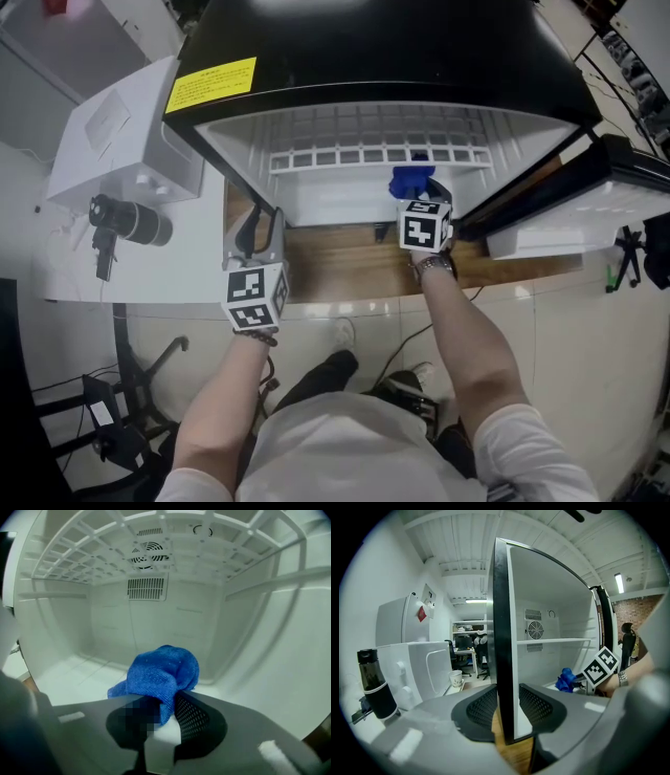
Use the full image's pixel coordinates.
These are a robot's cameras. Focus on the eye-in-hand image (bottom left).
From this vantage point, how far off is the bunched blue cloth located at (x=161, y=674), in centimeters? about 9.0 centimeters
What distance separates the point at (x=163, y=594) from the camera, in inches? about 7.4 inches
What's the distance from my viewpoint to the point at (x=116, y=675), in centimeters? about 16.3 centimeters
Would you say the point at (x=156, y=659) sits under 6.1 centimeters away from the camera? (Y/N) N
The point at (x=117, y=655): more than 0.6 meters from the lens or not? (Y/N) N
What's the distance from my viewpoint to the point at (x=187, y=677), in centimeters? about 10.0 centimeters
